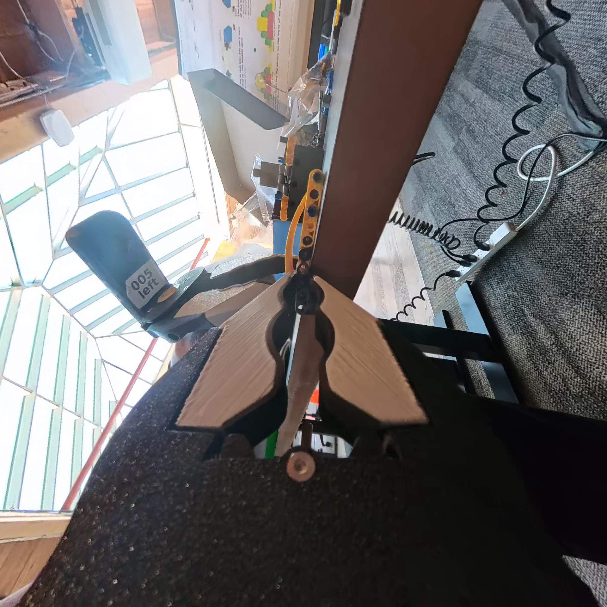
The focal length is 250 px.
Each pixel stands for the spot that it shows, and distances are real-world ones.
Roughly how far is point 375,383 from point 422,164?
190.7 centimetres

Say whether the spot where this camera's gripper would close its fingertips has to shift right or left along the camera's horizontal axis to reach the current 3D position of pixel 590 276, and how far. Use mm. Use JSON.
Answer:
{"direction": "right", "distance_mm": 682}

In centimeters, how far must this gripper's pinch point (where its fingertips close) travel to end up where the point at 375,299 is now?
206.1

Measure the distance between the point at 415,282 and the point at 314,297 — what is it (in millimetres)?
1501

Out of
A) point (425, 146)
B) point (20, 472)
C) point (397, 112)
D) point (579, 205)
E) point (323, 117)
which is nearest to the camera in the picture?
point (397, 112)

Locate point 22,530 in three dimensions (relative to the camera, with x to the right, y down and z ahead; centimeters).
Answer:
(-294.9, 239.1, 267.7)

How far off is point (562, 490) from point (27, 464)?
20.949ft

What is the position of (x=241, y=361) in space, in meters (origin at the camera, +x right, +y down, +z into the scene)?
(-0.020, 0.018, 0.081)

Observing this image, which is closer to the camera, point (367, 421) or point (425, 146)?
point (367, 421)

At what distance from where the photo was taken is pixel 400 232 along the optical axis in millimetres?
1827

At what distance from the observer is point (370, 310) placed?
7.176ft

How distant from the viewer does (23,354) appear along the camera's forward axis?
453.8cm

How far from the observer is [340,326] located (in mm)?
96

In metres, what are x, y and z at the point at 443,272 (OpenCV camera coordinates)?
(0.665, -0.150, 1.213)

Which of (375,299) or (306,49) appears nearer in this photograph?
(306,49)

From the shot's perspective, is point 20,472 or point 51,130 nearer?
point 51,130

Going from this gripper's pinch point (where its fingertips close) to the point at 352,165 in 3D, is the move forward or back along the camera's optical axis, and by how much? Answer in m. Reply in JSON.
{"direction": "back", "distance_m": 0.051}

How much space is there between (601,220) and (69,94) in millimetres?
3646

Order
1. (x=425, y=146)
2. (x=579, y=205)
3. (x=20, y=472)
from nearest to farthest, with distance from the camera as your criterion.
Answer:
(x=579, y=205) < (x=425, y=146) < (x=20, y=472)

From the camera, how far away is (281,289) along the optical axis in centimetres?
11.9

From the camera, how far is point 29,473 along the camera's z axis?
399.9 centimetres

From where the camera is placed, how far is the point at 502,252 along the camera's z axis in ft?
2.87

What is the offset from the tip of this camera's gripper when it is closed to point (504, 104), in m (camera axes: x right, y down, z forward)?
(0.768, -0.749, 0.822)

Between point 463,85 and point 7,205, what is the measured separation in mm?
5841

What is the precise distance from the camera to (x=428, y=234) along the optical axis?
0.90 metres

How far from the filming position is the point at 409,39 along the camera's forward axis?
0.07 m

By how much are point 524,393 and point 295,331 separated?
34.21 inches
